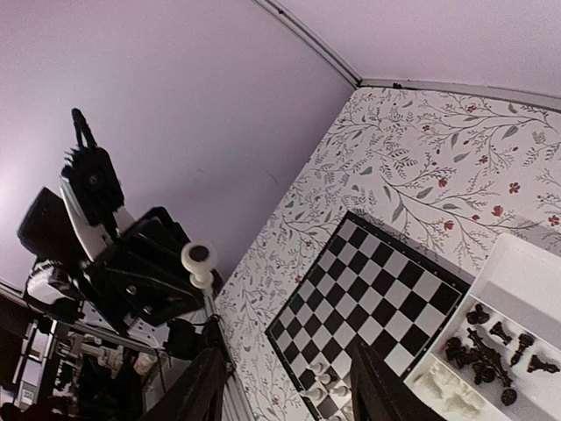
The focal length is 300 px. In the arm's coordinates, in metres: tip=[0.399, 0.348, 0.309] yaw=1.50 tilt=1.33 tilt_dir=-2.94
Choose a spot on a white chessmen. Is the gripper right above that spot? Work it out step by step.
White chessmen: at (316, 394)
Where the gripper would land: (485, 381)
Error right in the image ≈ -0.235 m
Error up in the image ≈ 0.044 m (as if seen from straight overhead; perspective puts the point's pixel below the landing spot)
Image right, in the arm's axes = (cos(yaw), sin(yaw)) = (cos(1.50), sin(1.50)) = (0.071, 0.997)
Image up, in the arm's axes = (-sin(yaw), cos(yaw)) = (-0.997, 0.071)
Move = error right × image right + error up × image up = -0.235 × (0.071, 0.997) + 0.044 × (-0.997, 0.071) = (-0.061, -0.231) m
Target = tip + move = (0.399, 0.348) + (-0.061, -0.231) = (0.338, 0.117) m
Distance to move = √((-0.061)² + (-0.231)²) = 0.239 m
Lined up (within 0.02 m)? 0.239 ≥ 0.02, so no
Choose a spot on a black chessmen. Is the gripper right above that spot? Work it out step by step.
Black chessmen: at (524, 339)
Where the gripper would land: (485, 381)
Error right in the image ≈ 0.055 m
Error up in the image ≈ 0.026 m
Image right, in the arm's axes = (cos(yaw), sin(yaw)) = (cos(1.50), sin(1.50)) = (0.071, 0.997)
Image up, in the arm's axes = (-sin(yaw), cos(yaw)) = (-0.997, 0.071)
Move = error right × image right + error up × image up = 0.055 × (0.071, 0.997) + 0.026 × (-0.997, 0.071) = (-0.022, 0.057) m
Target = tip + move = (0.399, 0.348) + (-0.022, 0.057) = (0.377, 0.405) m
Distance to move = √((-0.022)² + 0.057²) = 0.061 m
Lined up (within 0.02 m)? 0.061 ≥ 0.02, so no
